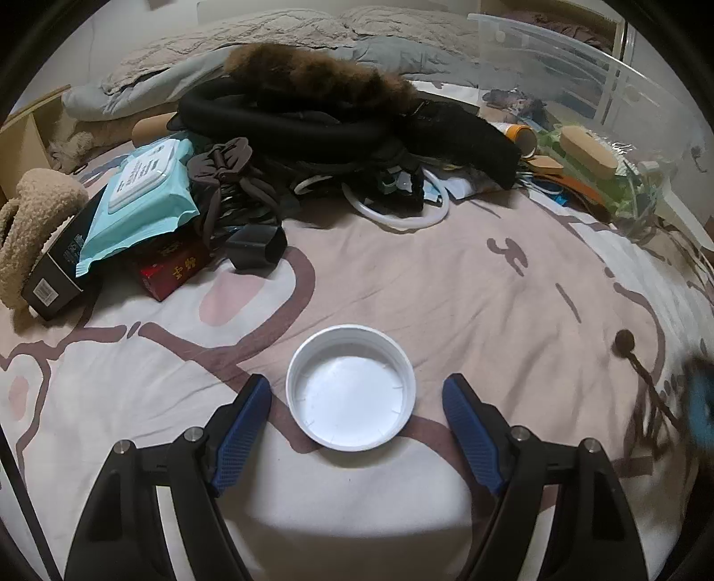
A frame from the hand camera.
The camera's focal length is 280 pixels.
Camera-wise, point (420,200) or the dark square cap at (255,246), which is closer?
dark square cap at (255,246)

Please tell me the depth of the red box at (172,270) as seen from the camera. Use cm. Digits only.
15.0

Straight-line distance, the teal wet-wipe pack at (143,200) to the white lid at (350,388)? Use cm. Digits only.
17.6

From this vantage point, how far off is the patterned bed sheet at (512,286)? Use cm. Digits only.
15.1

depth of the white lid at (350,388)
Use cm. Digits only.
11.5

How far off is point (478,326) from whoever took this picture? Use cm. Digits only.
13.5

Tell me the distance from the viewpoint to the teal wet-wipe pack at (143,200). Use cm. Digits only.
13.2

